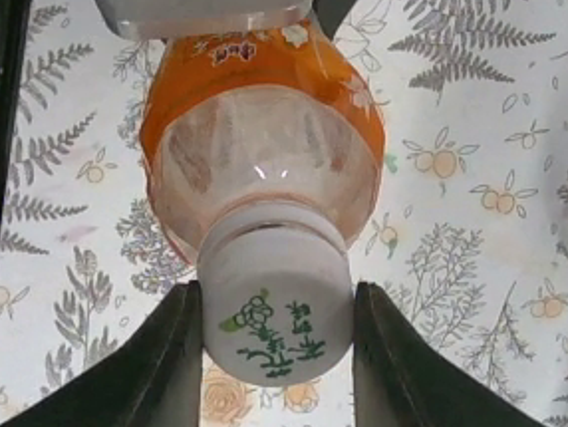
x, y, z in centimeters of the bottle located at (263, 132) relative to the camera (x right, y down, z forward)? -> -0.6, -1.5, 17.4
